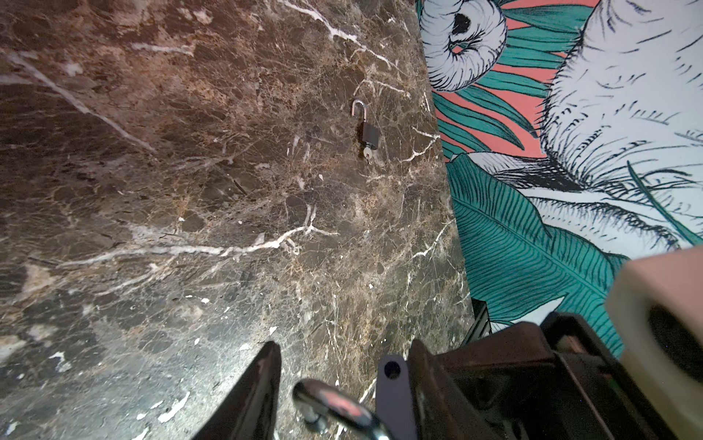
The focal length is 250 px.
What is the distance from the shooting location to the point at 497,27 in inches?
19.41

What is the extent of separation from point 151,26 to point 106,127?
86mm

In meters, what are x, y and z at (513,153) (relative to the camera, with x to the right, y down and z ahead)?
(0.358, -0.116, 0.522)

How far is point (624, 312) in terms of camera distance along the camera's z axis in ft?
0.243

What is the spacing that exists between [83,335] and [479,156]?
65.8cm

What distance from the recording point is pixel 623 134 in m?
0.411

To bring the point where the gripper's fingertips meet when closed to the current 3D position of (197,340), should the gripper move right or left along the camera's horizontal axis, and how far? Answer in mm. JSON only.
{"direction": "left", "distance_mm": 117}

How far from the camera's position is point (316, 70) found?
12.20 inches

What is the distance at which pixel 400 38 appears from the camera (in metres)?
0.460

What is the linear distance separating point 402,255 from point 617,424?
12.31 inches

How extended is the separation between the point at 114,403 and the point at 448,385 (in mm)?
216

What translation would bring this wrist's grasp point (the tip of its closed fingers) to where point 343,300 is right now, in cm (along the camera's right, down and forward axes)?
(-0.1, 5.2, 21.3)

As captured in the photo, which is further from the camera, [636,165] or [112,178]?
[636,165]

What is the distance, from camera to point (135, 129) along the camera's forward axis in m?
0.182

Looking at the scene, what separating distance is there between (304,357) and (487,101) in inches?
22.70

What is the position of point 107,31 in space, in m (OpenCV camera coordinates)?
(-0.169, -0.120, 0.175)

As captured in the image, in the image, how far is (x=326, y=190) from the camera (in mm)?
304

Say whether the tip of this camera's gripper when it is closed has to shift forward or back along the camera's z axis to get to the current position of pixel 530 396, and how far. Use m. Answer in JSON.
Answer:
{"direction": "forward", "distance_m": 0.036}

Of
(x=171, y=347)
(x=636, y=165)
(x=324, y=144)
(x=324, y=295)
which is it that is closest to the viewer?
(x=171, y=347)

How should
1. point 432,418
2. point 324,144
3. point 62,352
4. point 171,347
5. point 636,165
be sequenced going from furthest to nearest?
1. point 636,165
2. point 324,144
3. point 171,347
4. point 62,352
5. point 432,418

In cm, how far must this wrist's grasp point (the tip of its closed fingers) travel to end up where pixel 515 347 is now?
8.8

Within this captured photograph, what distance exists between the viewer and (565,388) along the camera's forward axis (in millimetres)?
108

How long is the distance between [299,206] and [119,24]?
19.3 centimetres

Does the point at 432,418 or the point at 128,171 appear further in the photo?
the point at 128,171

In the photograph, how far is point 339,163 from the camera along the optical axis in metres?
0.324

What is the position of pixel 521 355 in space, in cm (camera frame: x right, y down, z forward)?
(8.3, 6.3, 11.6)

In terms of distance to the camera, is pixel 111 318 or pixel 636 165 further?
pixel 636 165
